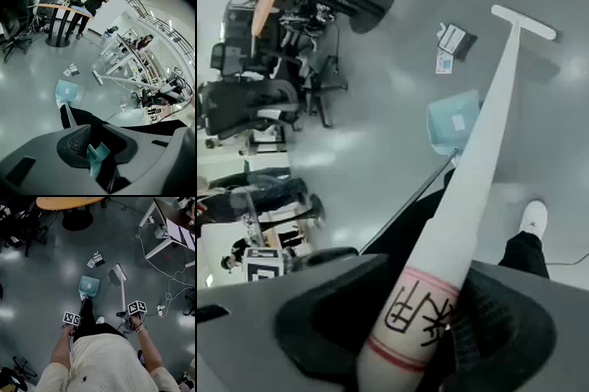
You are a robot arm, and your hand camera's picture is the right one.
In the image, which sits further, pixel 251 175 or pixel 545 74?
pixel 251 175

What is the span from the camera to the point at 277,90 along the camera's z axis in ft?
3.72

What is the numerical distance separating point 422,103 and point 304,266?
96.0 centimetres

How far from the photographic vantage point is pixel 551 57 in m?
0.48

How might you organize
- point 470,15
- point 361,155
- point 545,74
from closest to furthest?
point 545,74, point 470,15, point 361,155

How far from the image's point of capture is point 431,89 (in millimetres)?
912

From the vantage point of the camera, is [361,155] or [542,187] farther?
[361,155]

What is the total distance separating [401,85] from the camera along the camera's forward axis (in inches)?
40.91

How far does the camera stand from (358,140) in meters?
1.44

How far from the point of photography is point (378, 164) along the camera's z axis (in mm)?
1335

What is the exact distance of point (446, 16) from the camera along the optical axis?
28.33 inches

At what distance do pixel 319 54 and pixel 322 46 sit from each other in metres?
0.10

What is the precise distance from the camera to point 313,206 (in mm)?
2342

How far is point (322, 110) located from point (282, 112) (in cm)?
53.5

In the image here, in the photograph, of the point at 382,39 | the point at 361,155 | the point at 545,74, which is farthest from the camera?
the point at 361,155

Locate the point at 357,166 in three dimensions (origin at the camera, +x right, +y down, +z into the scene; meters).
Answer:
(-0.288, -0.230, 1.527)

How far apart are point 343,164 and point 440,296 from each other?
167.8 cm

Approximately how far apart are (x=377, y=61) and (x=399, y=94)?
0.35 metres

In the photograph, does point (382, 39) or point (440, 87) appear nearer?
point (440, 87)

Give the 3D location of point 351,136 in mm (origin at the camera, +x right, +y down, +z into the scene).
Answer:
(-349, -478, 1505)

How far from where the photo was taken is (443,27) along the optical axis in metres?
0.75

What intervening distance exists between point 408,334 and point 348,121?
1.61 meters

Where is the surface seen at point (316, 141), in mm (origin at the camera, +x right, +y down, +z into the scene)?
(-841, -571, 1980)
